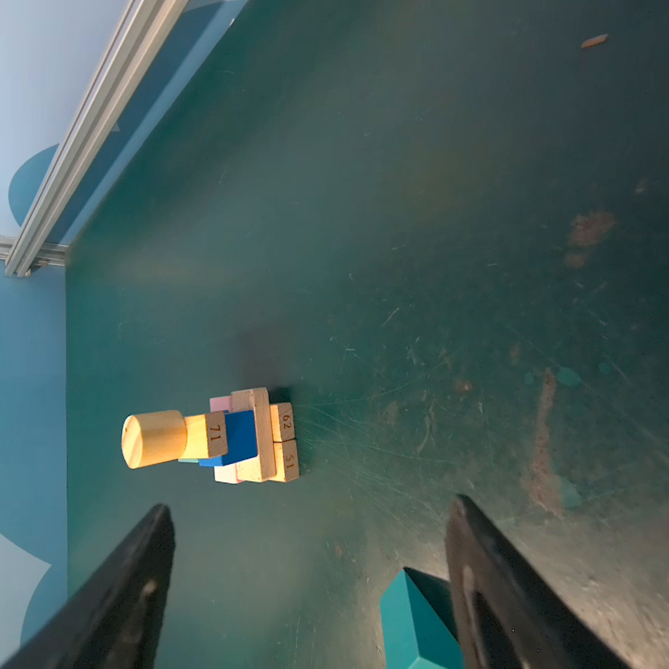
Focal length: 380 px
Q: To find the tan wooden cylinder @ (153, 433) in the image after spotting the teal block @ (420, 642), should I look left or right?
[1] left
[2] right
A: 1
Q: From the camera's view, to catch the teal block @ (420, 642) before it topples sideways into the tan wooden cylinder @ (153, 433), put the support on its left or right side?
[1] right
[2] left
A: 2
